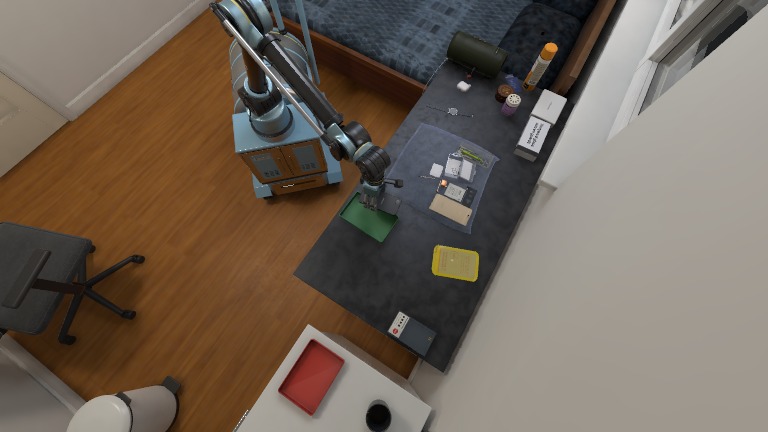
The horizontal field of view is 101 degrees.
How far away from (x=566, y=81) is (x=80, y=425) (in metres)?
2.491

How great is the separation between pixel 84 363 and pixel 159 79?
195.7cm

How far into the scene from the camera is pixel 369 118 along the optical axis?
2.326 metres

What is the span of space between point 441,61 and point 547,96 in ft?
2.379

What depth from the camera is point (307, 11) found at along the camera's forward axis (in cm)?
204.4

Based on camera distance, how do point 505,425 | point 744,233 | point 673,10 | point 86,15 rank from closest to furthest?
point 744,233 → point 505,425 → point 673,10 → point 86,15

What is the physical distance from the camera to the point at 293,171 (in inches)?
70.18

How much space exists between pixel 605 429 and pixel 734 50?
2.002 feet

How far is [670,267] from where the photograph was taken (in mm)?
384

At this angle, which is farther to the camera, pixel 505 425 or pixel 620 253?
pixel 505 425

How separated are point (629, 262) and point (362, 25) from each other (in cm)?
205.1

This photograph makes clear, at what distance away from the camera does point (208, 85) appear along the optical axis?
2407 mm

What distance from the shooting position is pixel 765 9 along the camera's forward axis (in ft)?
1.608

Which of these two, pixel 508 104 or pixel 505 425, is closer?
pixel 505 425

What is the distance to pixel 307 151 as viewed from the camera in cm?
163.5

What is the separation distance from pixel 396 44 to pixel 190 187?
5.267ft

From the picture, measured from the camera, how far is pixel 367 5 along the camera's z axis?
2.070 metres

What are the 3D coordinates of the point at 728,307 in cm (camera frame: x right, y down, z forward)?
(31.2, 8.3, 29.0)

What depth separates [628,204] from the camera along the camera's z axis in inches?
21.98

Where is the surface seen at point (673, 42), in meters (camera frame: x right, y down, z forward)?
(0.942, -0.565, 1.040)

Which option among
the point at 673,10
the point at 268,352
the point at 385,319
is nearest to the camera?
the point at 385,319

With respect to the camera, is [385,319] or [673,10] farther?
[673,10]

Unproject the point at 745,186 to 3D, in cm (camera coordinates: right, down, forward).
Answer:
(39.0, -3.2, 34.5)
